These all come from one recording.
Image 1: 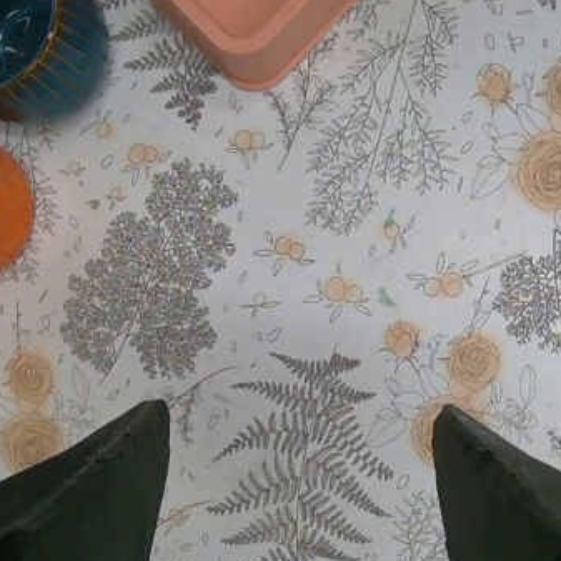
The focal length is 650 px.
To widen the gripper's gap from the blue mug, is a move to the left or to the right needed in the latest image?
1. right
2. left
1
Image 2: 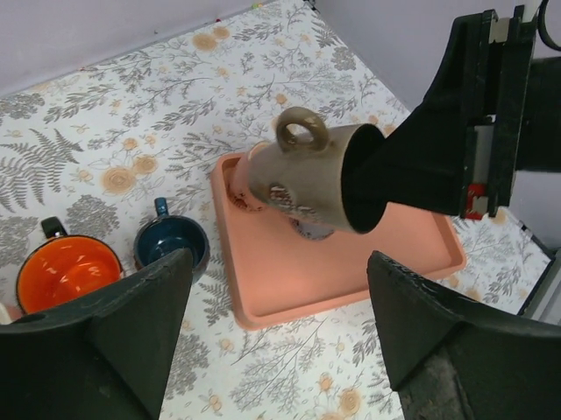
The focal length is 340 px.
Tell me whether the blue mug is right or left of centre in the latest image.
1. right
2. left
2
